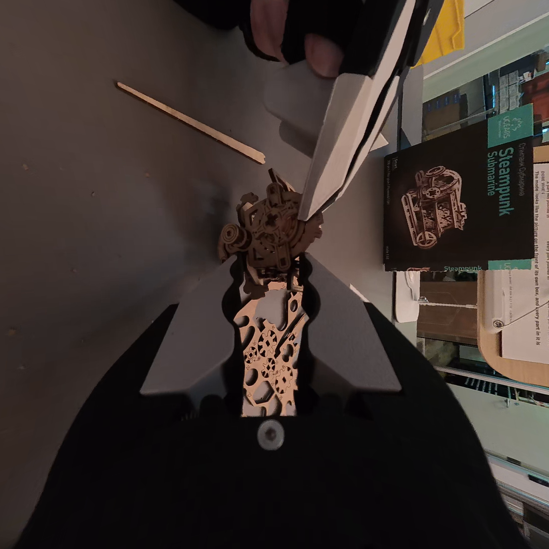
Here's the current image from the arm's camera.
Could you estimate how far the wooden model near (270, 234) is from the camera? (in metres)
0.131 m

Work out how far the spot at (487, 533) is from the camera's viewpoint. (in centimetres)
3.8 cm

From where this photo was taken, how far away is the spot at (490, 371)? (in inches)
188.8 in

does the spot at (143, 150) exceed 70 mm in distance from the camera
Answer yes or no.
yes

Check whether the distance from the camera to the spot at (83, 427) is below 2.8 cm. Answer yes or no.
no

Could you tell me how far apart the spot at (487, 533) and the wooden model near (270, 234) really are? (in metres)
0.120 m

